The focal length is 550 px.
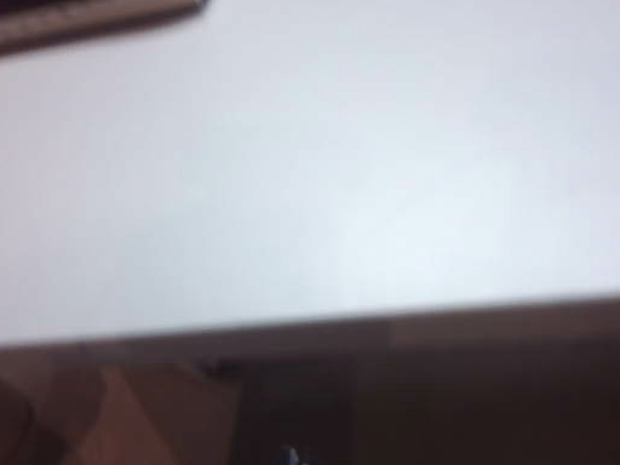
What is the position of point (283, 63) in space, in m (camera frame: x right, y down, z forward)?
(-0.013, -0.087, 0.286)

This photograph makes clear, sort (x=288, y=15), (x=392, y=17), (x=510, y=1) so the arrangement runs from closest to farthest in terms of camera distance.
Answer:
(x=510, y=1), (x=392, y=17), (x=288, y=15)

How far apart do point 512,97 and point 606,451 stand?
0.76 metres

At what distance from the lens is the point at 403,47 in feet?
0.86

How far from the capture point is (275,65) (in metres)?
0.29

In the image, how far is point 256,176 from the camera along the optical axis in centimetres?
24.0

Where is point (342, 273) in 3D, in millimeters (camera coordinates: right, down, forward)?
(11, 14, 193)

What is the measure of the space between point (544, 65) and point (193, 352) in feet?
0.60

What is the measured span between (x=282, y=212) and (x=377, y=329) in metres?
0.06

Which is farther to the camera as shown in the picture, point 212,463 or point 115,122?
point 212,463

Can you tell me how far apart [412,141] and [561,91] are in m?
0.06

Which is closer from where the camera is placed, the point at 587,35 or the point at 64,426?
the point at 587,35

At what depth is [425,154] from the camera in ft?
0.71

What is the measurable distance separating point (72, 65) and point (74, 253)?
0.17m

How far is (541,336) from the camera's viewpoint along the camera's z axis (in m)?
0.17

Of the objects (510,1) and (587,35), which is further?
(510,1)

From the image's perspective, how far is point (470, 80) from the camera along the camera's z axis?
23.3 cm

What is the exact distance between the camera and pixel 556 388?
0.85 m

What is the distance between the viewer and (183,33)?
34.0 cm

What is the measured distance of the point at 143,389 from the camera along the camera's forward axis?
109.7 centimetres

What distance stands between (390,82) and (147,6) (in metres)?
0.19

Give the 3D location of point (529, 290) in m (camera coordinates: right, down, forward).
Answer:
(0.068, 0.018, 0.166)

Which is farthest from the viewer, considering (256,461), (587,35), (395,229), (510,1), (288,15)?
(256,461)
